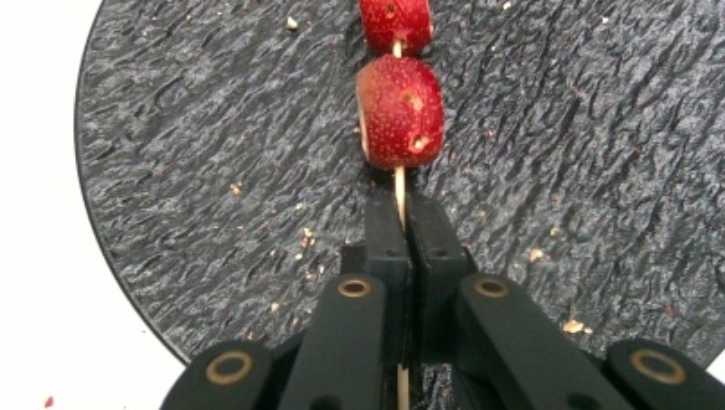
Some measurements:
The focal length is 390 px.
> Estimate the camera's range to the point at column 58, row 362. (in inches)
4.5
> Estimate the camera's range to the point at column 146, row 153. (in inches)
4.4
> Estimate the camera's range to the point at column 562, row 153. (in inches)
4.9
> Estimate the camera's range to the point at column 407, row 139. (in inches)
3.4
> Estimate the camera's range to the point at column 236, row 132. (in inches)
4.8
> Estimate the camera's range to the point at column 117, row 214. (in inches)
4.1
